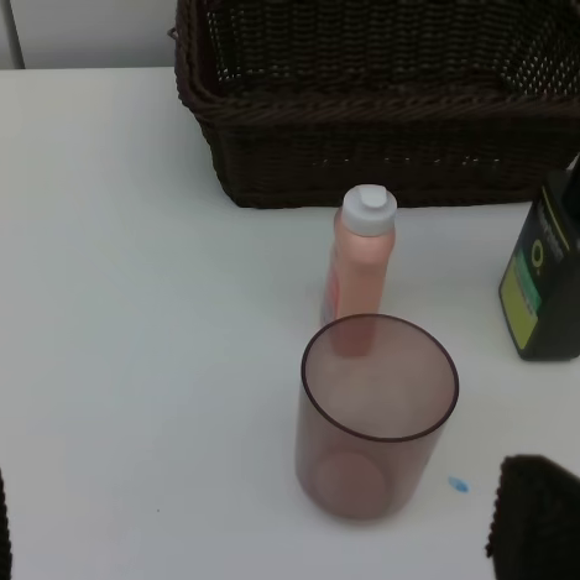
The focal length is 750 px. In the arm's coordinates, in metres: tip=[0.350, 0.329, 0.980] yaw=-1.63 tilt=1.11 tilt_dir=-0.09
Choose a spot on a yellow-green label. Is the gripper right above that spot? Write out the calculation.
Yellow-green label: pixel (526, 277)
Where the gripper would land: below the picture
Offset right in the picture ≈ 0.185 m
Offset up in the picture ≈ 0.239 m
Picture right, in the arm's axes = (cos(yaw), sin(yaw)) = (cos(-1.63), sin(-1.63)) = (-0.059, -0.998)
Picture up, in the arm's axes = (-sin(yaw), cos(yaw)) = (0.998, -0.059)
Move = offset right × picture right + offset up × picture up = 0.185 × (-0.059, -0.998) + 0.239 × (0.998, -0.059) = (0.228, -0.199) m
Target = tip + move = (0.350, 0.329) + (0.228, -0.199) = (0.578, 0.130) m
Length of the move = √(0.228² + (-0.199)²) = 0.303 m
Lined up (within 0.02 m)? 0.303 ≥ 0.02, so no
